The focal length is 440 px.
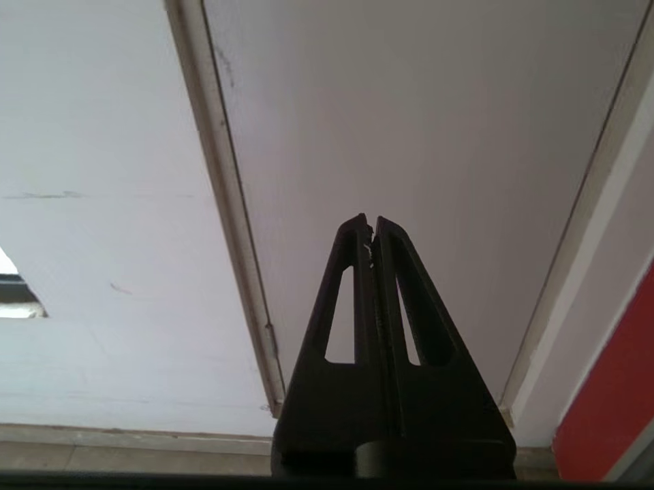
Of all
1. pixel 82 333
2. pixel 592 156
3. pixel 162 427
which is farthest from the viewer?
pixel 162 427

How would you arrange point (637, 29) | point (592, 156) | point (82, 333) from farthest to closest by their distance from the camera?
point (82, 333) > point (592, 156) > point (637, 29)

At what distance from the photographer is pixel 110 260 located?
762 millimetres

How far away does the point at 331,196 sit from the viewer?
684 mm

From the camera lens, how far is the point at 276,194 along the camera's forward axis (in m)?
0.691

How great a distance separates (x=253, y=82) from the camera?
58.2 cm

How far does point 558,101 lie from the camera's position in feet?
1.855

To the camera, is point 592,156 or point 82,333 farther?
point 82,333

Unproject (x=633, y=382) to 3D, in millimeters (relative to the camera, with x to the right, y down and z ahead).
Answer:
(499, 223, 706)

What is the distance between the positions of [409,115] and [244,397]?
74.2 cm

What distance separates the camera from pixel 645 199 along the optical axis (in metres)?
0.604

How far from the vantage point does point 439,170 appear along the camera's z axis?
640 millimetres

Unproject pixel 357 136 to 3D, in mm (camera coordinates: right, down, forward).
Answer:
(42, -151, 617)

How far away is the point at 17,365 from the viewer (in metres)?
1.009

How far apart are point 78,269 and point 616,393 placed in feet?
3.173

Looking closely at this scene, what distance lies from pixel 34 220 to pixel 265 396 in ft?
1.927

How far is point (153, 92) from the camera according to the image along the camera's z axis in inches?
22.34

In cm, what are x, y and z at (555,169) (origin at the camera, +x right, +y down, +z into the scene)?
(32.6, -10.8, 62.5)

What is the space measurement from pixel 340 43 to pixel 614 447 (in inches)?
31.55

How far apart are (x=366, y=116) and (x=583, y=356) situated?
2.038 ft

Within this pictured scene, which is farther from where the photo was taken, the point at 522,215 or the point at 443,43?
the point at 522,215

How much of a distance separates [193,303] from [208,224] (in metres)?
0.194

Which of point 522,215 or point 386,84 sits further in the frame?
point 522,215
